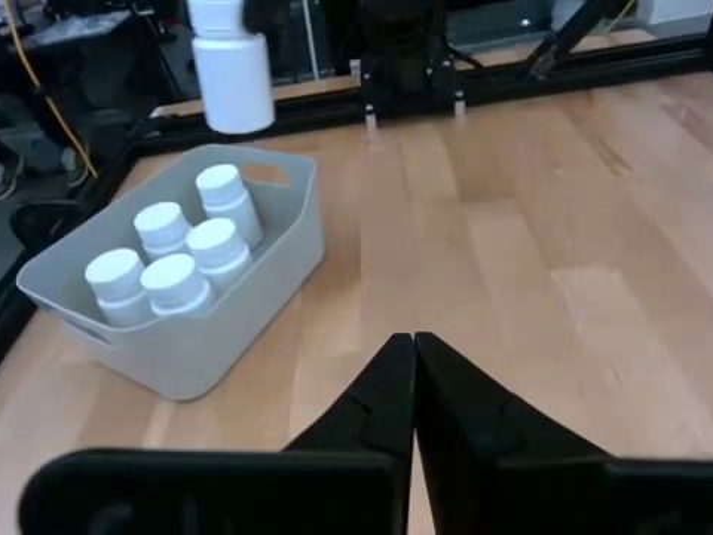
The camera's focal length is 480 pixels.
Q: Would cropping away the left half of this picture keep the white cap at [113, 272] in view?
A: no
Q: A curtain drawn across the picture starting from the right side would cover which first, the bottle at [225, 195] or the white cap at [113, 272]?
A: the bottle
